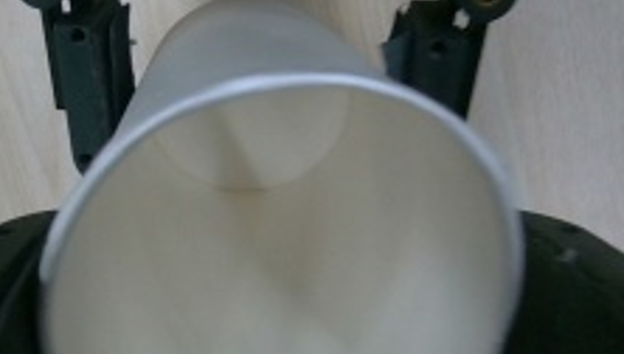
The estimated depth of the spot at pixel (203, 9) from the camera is 18 centimeters.
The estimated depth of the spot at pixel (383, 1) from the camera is 19 centimeters.
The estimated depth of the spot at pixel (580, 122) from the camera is 20 centimeters.
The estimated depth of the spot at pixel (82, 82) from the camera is 11 centimeters.
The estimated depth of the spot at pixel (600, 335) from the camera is 7 centimeters.
